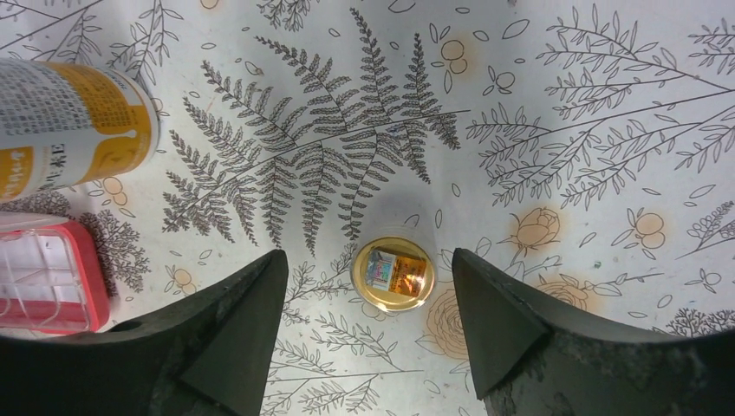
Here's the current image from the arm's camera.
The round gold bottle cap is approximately 37 mm in width.
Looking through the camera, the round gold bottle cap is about 164 mm away.
